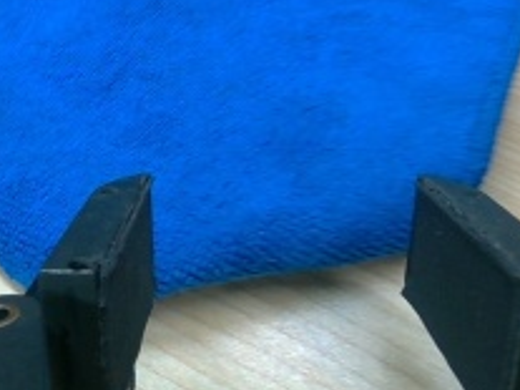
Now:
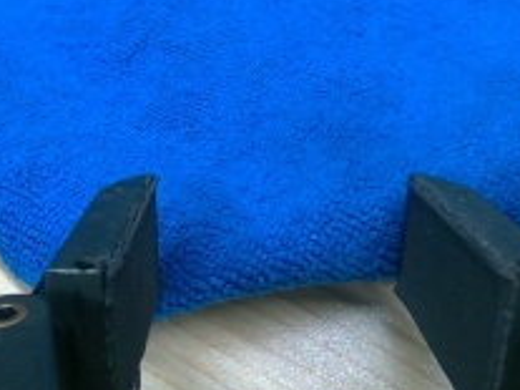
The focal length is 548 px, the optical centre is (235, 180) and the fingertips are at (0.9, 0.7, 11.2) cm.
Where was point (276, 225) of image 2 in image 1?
[230, 225]
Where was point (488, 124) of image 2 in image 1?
[414, 135]
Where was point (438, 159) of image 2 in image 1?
[370, 168]
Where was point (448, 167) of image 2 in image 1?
[377, 174]
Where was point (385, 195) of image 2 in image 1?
[323, 198]
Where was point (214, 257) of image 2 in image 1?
[177, 253]
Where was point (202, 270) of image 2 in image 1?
[166, 264]
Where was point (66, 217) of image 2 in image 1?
[51, 223]
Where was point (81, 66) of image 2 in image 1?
[67, 93]
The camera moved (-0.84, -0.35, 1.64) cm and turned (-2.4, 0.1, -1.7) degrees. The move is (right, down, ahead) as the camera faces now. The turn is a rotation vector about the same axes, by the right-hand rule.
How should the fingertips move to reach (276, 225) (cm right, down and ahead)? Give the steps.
Match in image 1: (230, 225)
Lens distortion: small
Corrected for the turn = (230, 225) rotated by (2.4, -0.1, 1.7) degrees = (228, 202)
Disparity in x = 228 − 276 = -48 px
Pixels from centre = 228 − 235 = -7 px
Depth = (focal length × move right − pixels from centre × move ahead) / disparity = (548 × (-0.84) − (-7) × 1.64) / (-48) = (-460.32 − (-11.48)) / (-48) = -448.84 / (-48) = 9.4 cm
Right of the camera = (x − centre x) × depth / focal length = (276 − 235) × 9.4 / 548 = 0.7 cm
Down from the camera = (y − centre y) × depth / focal length = (225 − 180) × 9.4 / 548 = 0.8 cm
Offset = (right, down, depth) − fingertips = (0.7, 0.8, 9.4) − (0.9, 0.7, 11.2) = (-0.2, 0.1, -1.8) cm
Between the fingers? yes
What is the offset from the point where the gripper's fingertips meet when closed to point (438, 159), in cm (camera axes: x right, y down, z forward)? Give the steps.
Match in image 1: (370, 168)
Lens distortion: small
Corrected for the turn = (370, 168) rotated by (2.4, -0.1, 1.7) degrees = (370, 149)
Disparity in x = 370 − 438 = -68 px
Pixels from centre = 370 − 235 = 135 px
Depth = (focal length × move right − pixels from centre × move ahead) / disparity = (548 × (-0.84) − 135 × 1.64) / (-68) = (-460.32 − 221.4) / (-68) = -681.72 / (-68) = 10.0 cm
Right of the camera = (x − centre x) × depth / focal length = (438 − 235) × 10.0 / 548 = 3.7 cm
Down from the camera = (y − centre y) × depth / focal length = (159 − 180) × 10.0 / 548 = -0.4 cm
Offset = (right, down, depth) − fingertips = (3.7, -0.4, 10.0) − (0.9, 0.7, 11.2) = (2.8, -1.1, -1.2) cm
Between the fingers? maybe
